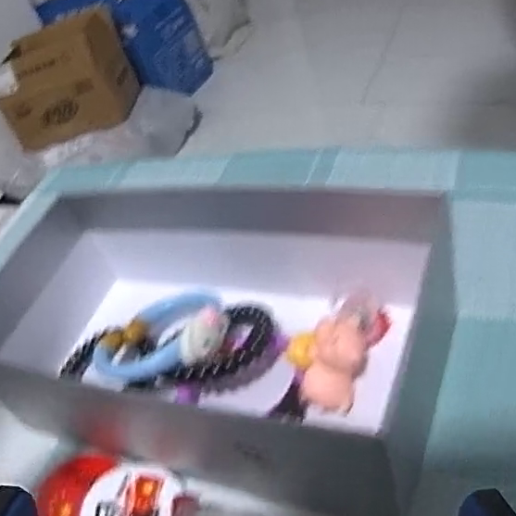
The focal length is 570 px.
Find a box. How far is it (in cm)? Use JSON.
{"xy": [99, 258], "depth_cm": 28.9}
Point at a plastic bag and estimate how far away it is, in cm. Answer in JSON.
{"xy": [161, 119], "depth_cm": 116.2}
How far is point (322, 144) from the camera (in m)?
1.080
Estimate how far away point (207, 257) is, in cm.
25.7
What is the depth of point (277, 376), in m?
0.228
